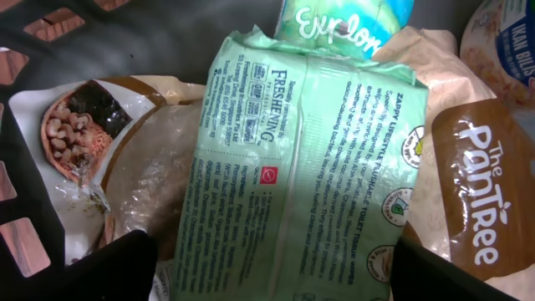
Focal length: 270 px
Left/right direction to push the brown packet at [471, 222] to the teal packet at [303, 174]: left.
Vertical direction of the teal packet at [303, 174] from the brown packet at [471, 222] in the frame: up
